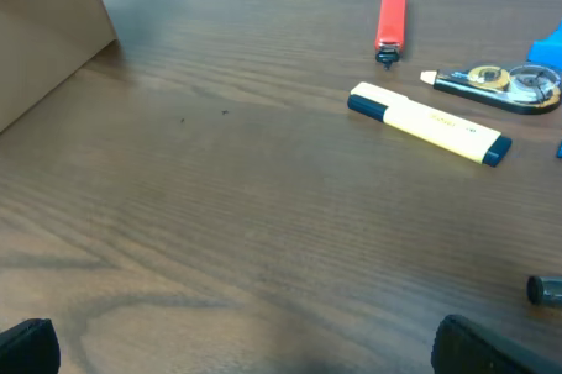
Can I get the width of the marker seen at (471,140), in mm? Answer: About 23 millimeters.
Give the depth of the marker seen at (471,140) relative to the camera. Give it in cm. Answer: It's roughly 26.5 centimeters from the lens.
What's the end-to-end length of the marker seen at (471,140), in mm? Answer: Around 116 millimeters long.
